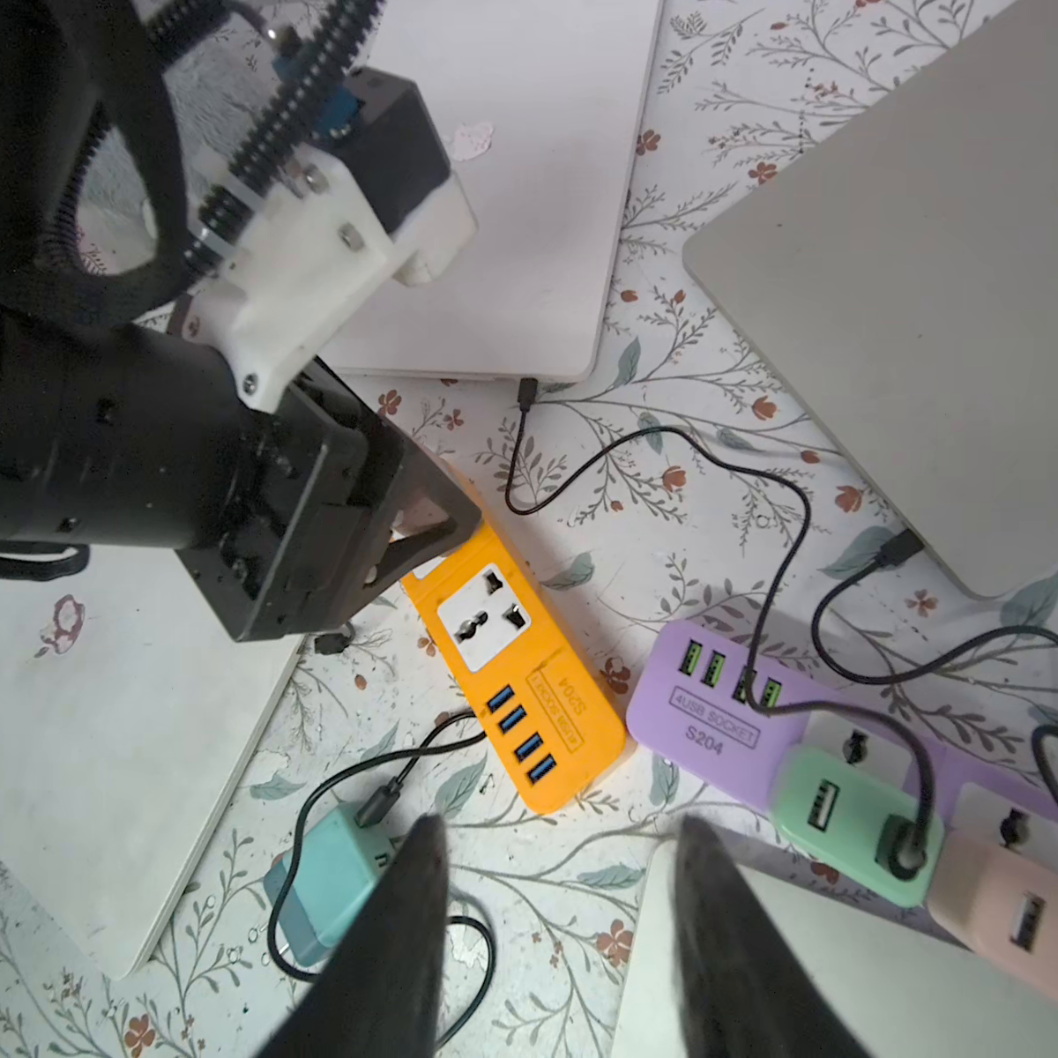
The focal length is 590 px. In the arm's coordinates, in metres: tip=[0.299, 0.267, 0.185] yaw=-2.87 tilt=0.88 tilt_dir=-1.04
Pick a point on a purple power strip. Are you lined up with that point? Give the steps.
Purple power strip: at (688, 718)
Where the gripper would land if it went straight down: (684, 804)
Error right in the picture ≈ 0.007 m
Error up in the picture ≈ 0.030 m
Picture right, in the arm's axes = (cos(yaw), sin(yaw)) = (cos(-2.87), sin(-2.87)) = (-0.963, -0.268)
Picture up, in the arm's axes = (-sin(yaw), cos(yaw)) = (0.268, -0.963)
Move = error right × picture right + error up × picture up = 0.007 × (-0.963, -0.268) + 0.030 × (0.268, -0.963) = (0.001, -0.031) m
New position = tip + move = (0.299, 0.267) + (0.001, -0.031) = (0.300, 0.236) m
Distance to move = √(0.001² + (-0.031)²) = 0.031 m
Lined up (within 0.02 m)? 0.031 ≥ 0.02, so no
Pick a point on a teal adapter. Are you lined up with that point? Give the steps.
Teal adapter: at (841, 813)
Where the gripper would land if it went straight down: (684, 804)
Error right in the picture ≈ 0.051 m
Error up in the picture ≈ 0.002 m
Picture right, in the arm's axes = (cos(yaw), sin(yaw)) = (cos(-2.87), sin(-2.87)) = (-0.963, -0.268)
Picture up, in the arm's axes = (-sin(yaw), cos(yaw)) = (0.268, -0.963)
Move = error right × picture right + error up × picture up = 0.051 × (-0.963, -0.268) + 0.002 × (0.268, -0.963) = (-0.049, -0.016) m
New position = tip + move = (0.299, 0.267) + (-0.049, -0.016) = (0.250, 0.251) m
Distance to move = √((-0.049)² + (-0.016)²) = 0.052 m
Lined up (within 0.02 m)? 0.052 ≥ 0.02, so no
